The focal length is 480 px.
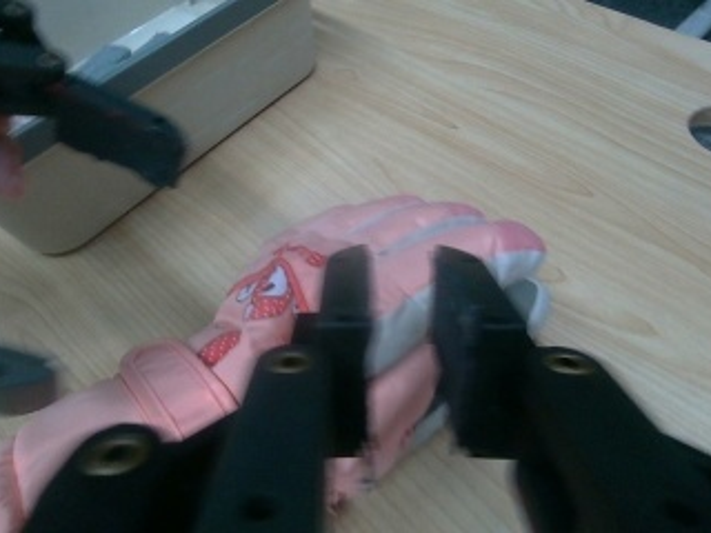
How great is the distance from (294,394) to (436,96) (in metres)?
0.326

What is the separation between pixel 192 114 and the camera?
30.3cm

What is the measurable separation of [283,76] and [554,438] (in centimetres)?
33.8

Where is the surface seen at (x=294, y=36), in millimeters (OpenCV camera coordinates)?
(-42, -159, 333)

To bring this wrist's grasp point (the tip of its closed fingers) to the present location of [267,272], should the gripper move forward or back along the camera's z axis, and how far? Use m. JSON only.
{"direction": "forward", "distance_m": 0.063}

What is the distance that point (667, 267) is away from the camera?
0.861 feet

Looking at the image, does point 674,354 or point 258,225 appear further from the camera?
point 258,225

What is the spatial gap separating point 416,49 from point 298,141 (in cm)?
13.1

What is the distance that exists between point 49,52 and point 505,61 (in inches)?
12.44

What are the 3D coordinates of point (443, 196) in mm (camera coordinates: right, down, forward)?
(55, -44, 301)

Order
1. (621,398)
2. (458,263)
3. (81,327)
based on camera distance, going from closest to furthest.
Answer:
(621,398) → (458,263) → (81,327)

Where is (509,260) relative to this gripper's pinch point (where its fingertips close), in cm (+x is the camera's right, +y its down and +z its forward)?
(4.8, -0.8, 6.5)

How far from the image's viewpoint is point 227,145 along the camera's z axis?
0.340 meters

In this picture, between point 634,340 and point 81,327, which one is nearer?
point 634,340

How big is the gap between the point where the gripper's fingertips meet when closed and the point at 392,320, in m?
0.049

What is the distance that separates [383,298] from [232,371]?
5.4 cm

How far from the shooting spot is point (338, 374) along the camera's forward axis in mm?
77

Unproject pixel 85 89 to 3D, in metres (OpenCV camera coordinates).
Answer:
(-0.085, -0.056, 0.150)

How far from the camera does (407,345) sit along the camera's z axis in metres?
0.166

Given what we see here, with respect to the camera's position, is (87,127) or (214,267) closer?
(87,127)

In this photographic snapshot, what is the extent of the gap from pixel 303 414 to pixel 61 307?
27.2 centimetres

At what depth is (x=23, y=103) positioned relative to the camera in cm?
14.0

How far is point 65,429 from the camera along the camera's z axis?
135 millimetres

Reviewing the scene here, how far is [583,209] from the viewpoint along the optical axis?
0.288 meters

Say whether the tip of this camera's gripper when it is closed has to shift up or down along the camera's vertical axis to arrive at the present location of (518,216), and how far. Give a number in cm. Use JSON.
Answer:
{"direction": "up", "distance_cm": 3.6}

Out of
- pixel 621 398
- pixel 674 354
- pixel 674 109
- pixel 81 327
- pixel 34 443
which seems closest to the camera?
pixel 621 398

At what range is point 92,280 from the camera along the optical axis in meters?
0.287
